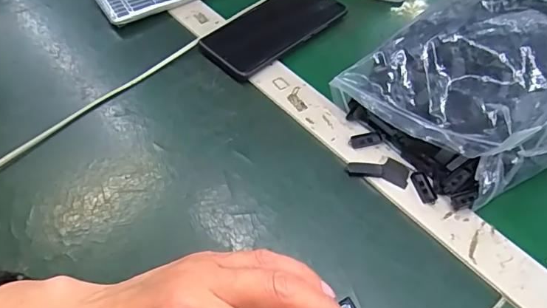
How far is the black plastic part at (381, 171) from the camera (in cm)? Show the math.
Edge pixels: (347, 163), (408, 178)
Physical span ≈ 5.4 cm
Span in the image = sqrt((408 - 347)^2 + (178 - 163)^2) = 63 px
Focal length ≈ 440 px
Distance = focal length * physical span / span in the image = 440 * 5.4 / 63 = 37.7 cm
